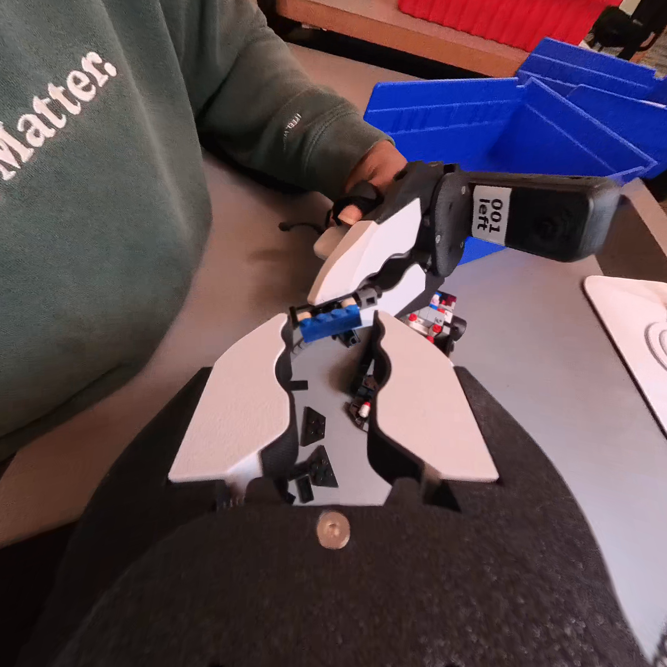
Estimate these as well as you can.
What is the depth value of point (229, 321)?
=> 25.6 centimeters.
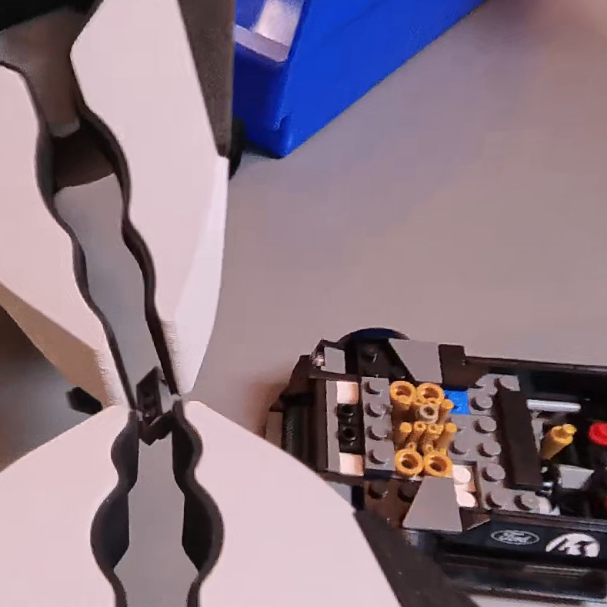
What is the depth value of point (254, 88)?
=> 28.0 centimeters.
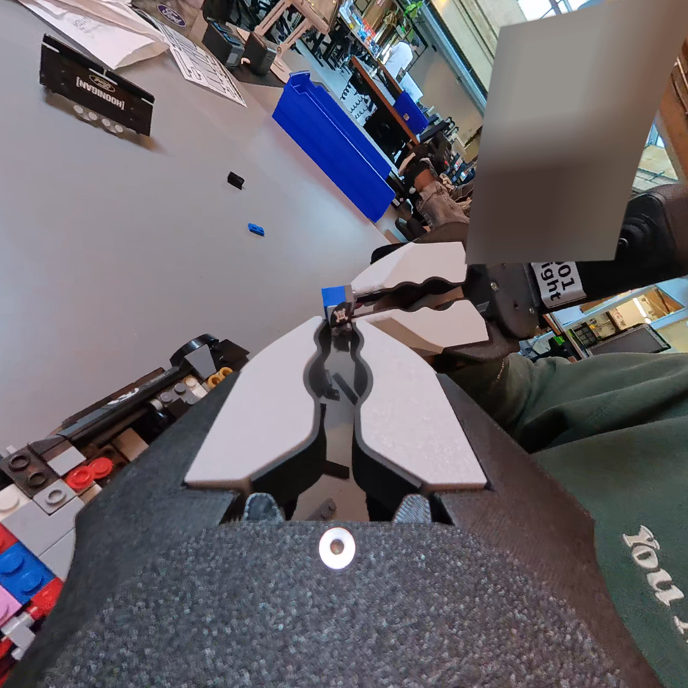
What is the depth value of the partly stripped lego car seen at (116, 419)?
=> 12.7 centimeters.
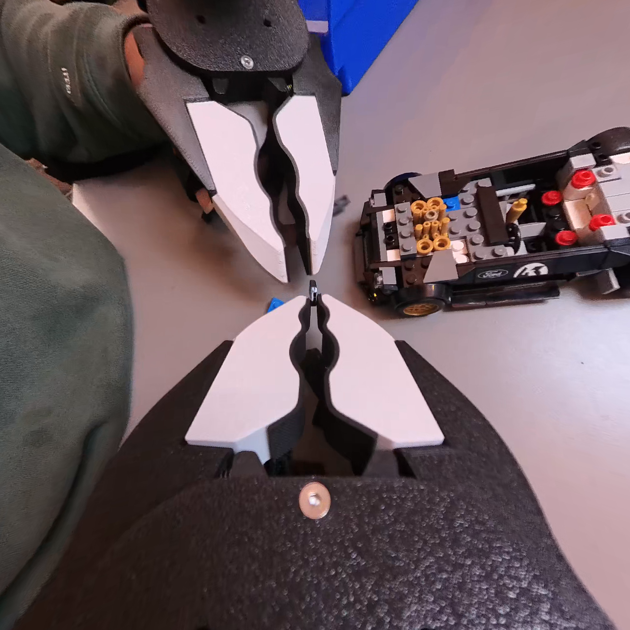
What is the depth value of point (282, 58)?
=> 13.0 centimeters.
